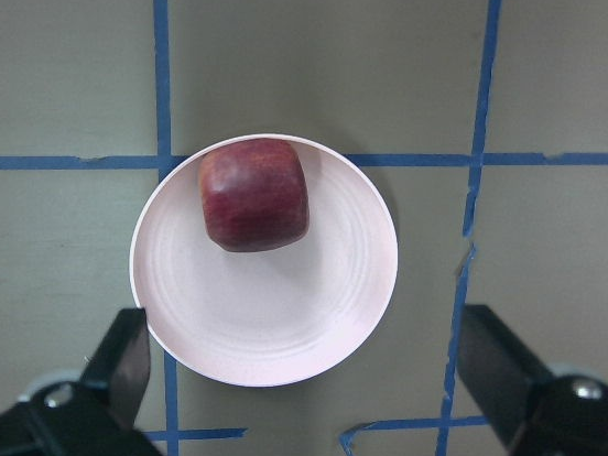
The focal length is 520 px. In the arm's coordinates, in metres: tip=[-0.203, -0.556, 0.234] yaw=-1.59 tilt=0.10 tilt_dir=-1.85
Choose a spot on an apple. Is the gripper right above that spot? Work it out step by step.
Apple: pixel (251, 180)
Spot straight below the gripper: (264, 199)
Error right in the picture ≈ -0.007 m
Error up in the picture ≈ 0.011 m
Picture right, in the arm's axes = (cos(yaw), sin(yaw)) = (cos(-1.59), sin(-1.59)) = (-0.019, -1.000)
Picture up, in the arm's axes = (-sin(yaw), cos(yaw)) = (1.000, -0.019)
Move = error right × picture right + error up × picture up = -0.007 × (-0.019, -1.000) + 0.011 × (1.000, -0.019) = (0.011, 0.007) m
Target = tip + move = (-0.203, -0.556) + (0.011, 0.007) = (-0.192, -0.549) m
Length of the move = √(0.011² + 0.007²) = 0.013 m
Lined up (within 0.02 m)? 0.013 < 0.02, so yes
